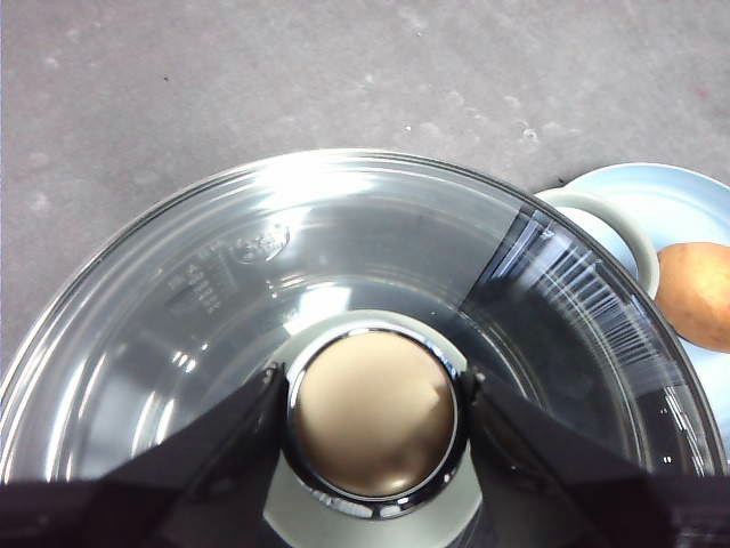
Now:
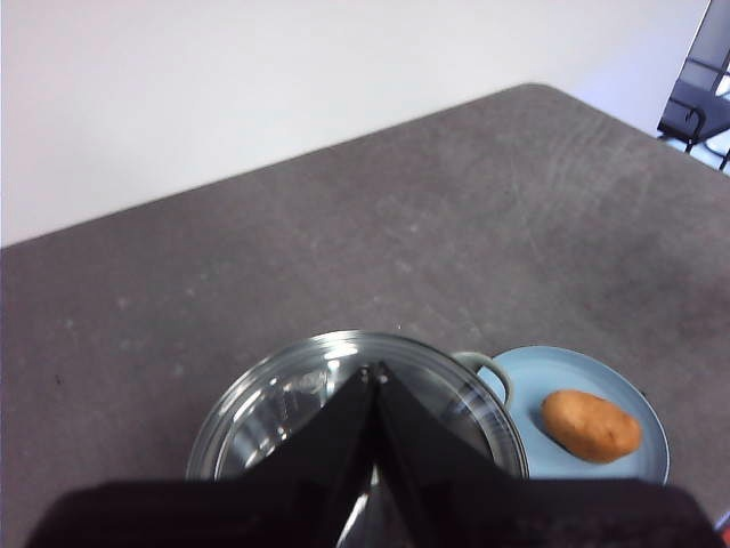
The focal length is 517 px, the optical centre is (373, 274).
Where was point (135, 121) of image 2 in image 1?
out of view
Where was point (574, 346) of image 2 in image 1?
[682, 159]
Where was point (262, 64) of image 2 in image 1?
out of view
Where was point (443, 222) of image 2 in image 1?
out of view
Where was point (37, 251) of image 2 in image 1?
out of view
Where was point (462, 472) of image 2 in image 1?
on the gripper
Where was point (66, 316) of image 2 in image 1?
out of view
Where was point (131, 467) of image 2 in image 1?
out of view
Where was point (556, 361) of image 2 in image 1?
[659, 185]
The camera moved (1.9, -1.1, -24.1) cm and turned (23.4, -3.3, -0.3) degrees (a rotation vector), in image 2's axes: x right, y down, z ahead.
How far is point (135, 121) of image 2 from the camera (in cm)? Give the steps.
Match in image 1: out of view, so can't triangulate
Estimated depth ~ 72.8 cm
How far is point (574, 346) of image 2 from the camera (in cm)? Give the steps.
Match in image 1: (682, 159)
Lens distortion: small
With the camera's turn undone = (682, 159) rotated by (-23.4, 3.3, 0.3) degrees = (722, 375)
Shift in x = 722 - 574 = 148 px
Pixels from centre = 722 - 373 = 349 px
Depth = (focal length * move right - pixels from centre * move ahead) / shift = (517 * 1.9 - 349 * (-24.1)) / 148 = (982.3 - (-8410.9)) / 148 = 9393.2 / 148 = 63.5 cm
